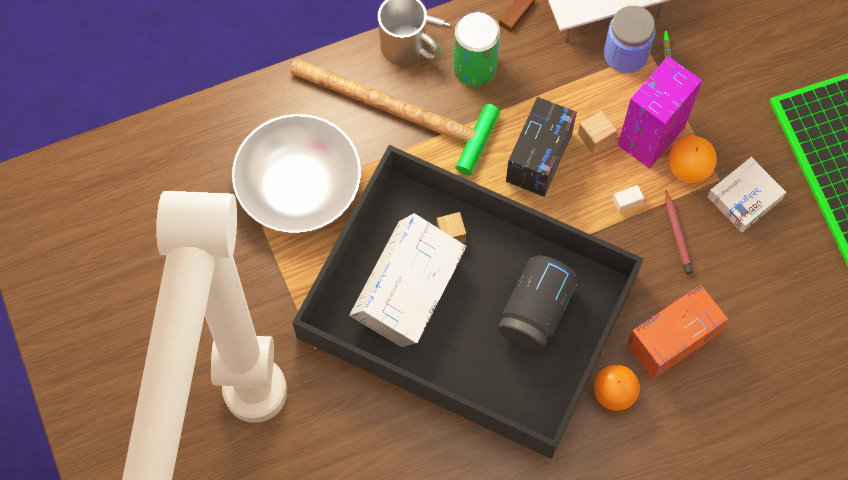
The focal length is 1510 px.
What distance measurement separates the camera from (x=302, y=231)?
2.172 m

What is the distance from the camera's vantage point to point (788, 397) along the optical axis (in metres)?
2.127

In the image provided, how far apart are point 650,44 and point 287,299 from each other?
655mm

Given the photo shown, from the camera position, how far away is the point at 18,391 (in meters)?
2.954

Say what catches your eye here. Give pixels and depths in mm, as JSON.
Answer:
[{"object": "mug", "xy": [405, 32], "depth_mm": 2329}, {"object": "box", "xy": [677, 331], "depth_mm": 2091}]

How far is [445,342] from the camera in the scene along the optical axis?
84.73 inches

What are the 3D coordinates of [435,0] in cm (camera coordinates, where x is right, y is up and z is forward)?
(2.5, 51.7, 325.7)

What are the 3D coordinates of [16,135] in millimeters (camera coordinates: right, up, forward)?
(-850, 218, 3148)

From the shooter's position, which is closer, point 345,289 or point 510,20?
point 345,289

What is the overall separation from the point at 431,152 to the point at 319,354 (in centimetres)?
35.2

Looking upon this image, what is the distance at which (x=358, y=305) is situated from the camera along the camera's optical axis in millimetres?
2112

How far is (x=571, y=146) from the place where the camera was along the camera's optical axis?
2.262 m

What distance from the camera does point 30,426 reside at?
9.612 feet

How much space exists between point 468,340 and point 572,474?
0.239 m

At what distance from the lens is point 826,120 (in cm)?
225.9

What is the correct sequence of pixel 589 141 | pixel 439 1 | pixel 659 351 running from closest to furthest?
1. pixel 659 351
2. pixel 589 141
3. pixel 439 1

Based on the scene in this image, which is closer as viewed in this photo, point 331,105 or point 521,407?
point 521,407

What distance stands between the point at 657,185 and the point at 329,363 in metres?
0.553
